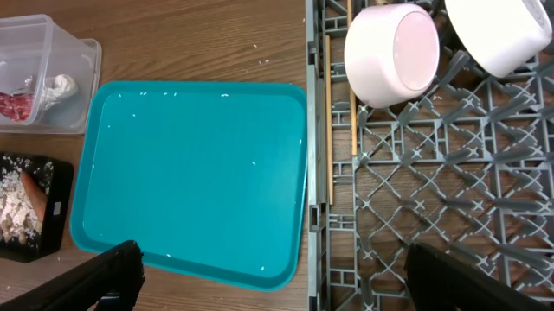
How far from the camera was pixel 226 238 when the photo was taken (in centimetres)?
42.6

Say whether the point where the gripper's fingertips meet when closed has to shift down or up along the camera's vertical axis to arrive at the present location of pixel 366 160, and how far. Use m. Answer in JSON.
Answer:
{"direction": "up", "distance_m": 0.027}

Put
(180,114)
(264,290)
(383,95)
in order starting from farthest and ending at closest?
(180,114)
(264,290)
(383,95)

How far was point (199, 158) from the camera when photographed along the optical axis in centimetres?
45.8

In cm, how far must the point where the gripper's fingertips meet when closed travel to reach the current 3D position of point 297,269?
32.4

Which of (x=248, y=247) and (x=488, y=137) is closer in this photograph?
(x=488, y=137)

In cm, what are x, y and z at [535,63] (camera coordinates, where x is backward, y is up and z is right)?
(-33.6, 10.9, 31.4)

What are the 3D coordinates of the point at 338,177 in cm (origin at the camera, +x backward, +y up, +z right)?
(-38.7, -3.2, 8.9)

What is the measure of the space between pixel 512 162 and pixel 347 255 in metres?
0.229

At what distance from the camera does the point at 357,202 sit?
0.378m

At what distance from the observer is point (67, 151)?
0.539 m

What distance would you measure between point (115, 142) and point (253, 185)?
27.7cm

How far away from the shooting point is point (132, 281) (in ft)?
0.290

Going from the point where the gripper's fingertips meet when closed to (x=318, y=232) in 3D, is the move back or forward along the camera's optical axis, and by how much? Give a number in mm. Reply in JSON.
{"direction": "forward", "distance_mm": 215}

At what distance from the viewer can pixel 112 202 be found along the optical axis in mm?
490

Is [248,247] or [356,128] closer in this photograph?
[356,128]

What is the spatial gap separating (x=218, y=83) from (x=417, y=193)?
13.23 inches

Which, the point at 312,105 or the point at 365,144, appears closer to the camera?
the point at 312,105

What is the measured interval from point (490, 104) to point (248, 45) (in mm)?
355

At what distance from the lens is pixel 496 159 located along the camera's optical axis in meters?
0.330

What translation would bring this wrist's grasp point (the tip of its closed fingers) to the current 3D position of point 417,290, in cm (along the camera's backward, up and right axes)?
(0.6, -0.9, 4.6)

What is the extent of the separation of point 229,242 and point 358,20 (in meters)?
0.343

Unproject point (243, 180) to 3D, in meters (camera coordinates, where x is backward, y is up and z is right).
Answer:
(-0.432, -0.041, -0.047)

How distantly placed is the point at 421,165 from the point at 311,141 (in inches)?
6.36

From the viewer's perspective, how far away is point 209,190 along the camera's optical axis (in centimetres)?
44.5

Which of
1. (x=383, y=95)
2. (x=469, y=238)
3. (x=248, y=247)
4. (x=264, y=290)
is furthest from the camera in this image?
(x=248, y=247)

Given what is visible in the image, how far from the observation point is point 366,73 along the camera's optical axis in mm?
297
